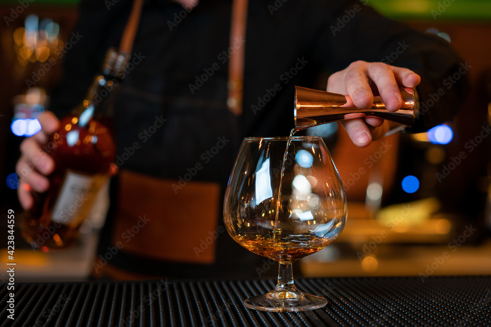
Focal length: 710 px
Prompt: what length is the copper jigger
(Unit: inches) Leave out the unit.
Response: 4.1

Prompt: Farther one, the copper jigger or the bottle of cognac at <77, 163>?
Response: bottle of cognac

Prompt: So how far is the bottle of cognac at <77, 163> from the copper jigger at <346, 110>? (Unit: inches) Leave out the unit.
Response: 15.8

